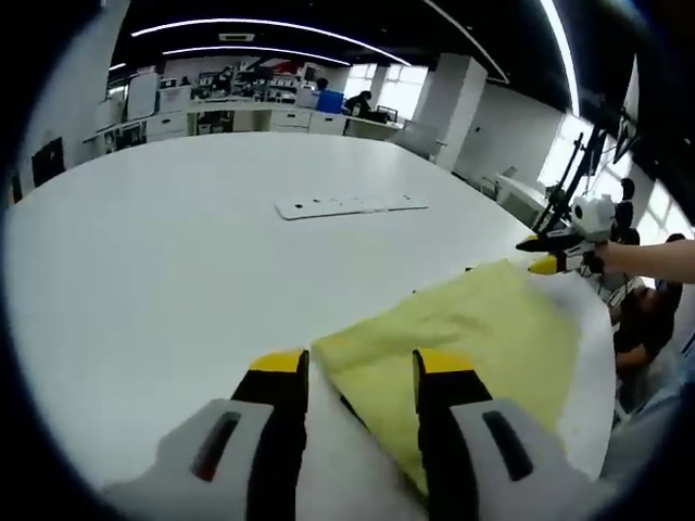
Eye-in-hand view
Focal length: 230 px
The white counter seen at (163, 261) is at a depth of 169mm.
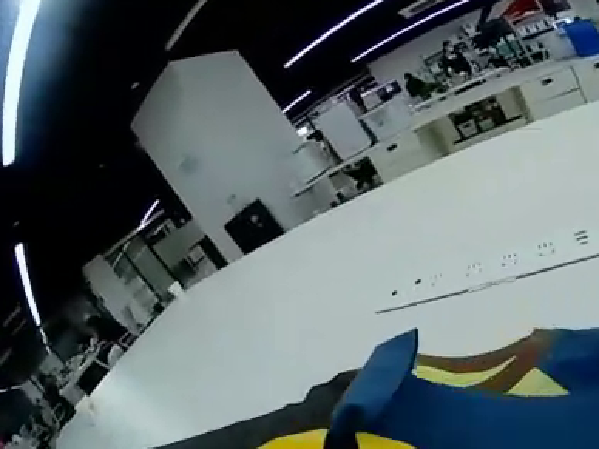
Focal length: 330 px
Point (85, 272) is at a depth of 4819mm.
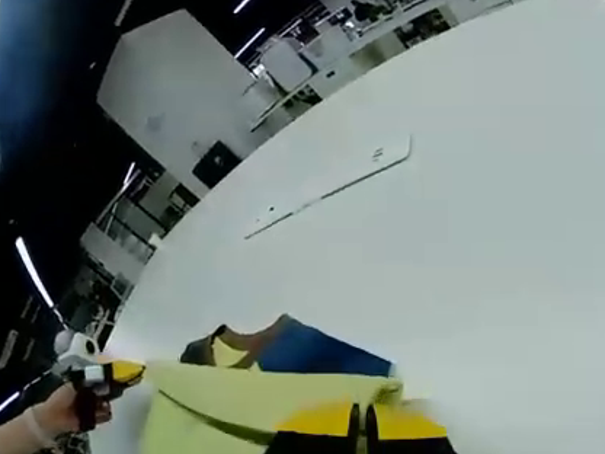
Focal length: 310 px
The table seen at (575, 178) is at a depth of 132mm.
